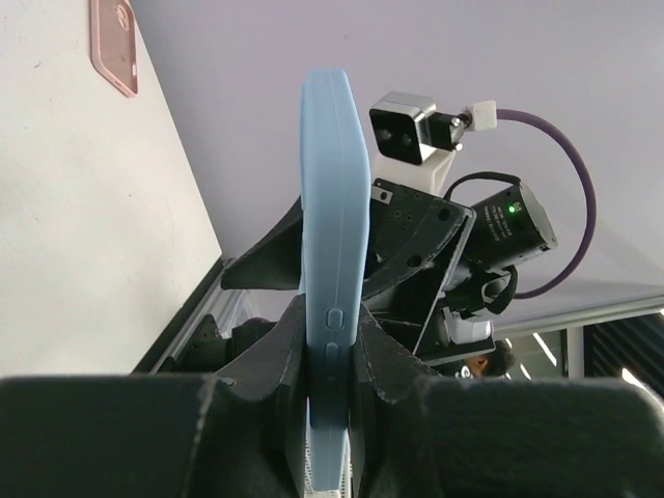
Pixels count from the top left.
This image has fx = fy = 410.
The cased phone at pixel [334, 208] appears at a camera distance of 8 centimetres.
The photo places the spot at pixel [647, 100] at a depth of 70 centimetres.
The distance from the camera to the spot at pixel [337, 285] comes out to 9 centimetres.
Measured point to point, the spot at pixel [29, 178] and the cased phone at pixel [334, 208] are 43 centimetres apart.
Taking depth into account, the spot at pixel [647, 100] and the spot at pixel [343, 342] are 86 centimetres apart.
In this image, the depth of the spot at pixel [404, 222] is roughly 27 centimetres.
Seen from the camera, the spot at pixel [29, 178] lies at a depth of 39 centimetres.
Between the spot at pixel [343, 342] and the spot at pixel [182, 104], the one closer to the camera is the spot at pixel [343, 342].
